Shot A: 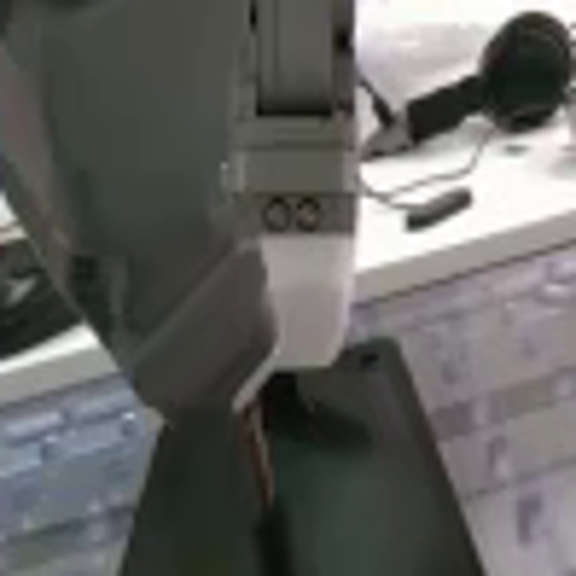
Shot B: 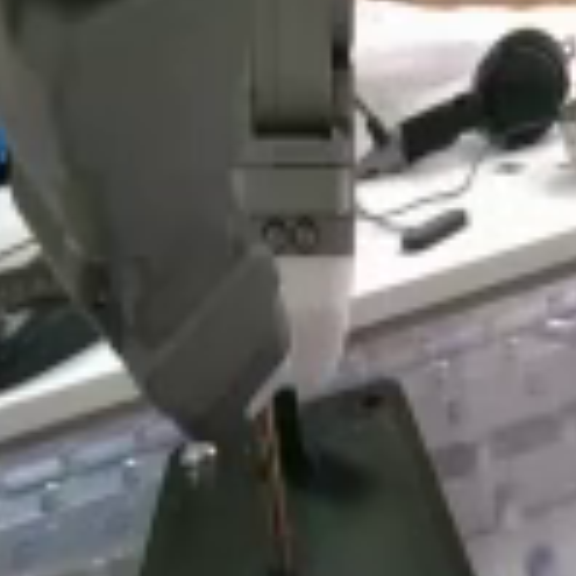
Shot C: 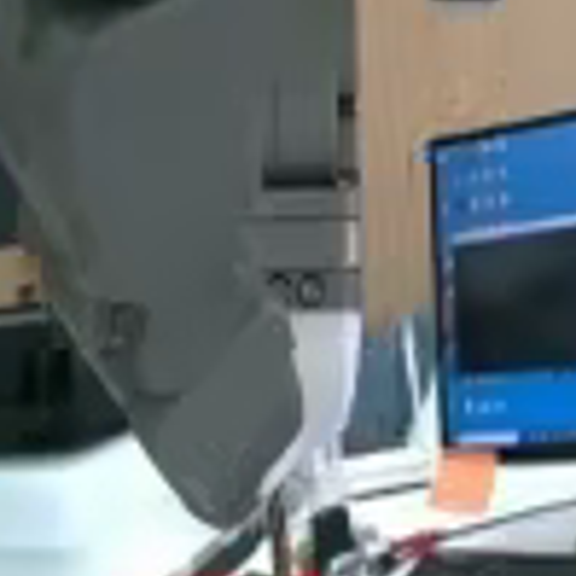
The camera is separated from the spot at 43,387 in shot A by twenty-three inches.
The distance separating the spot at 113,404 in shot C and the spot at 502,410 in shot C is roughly twenty-one inches.
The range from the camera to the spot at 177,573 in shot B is seven inches.
